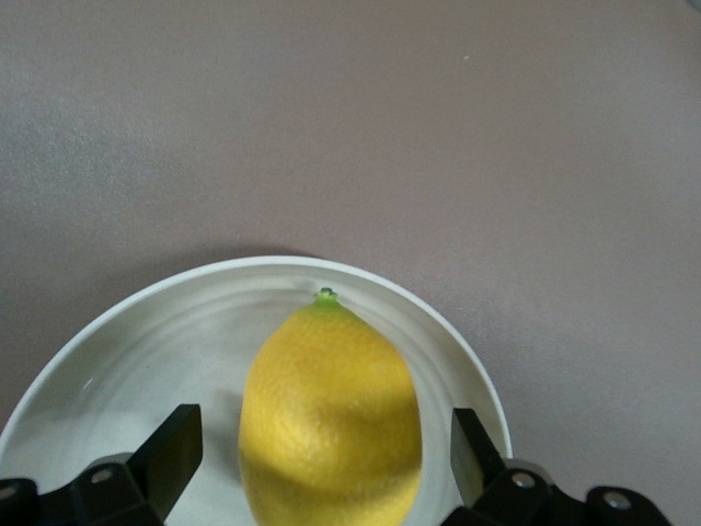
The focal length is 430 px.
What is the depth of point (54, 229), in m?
0.163
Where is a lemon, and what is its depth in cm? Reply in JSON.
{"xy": [329, 423], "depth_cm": 12.4}
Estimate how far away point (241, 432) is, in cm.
14.1
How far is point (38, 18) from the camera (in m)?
0.159
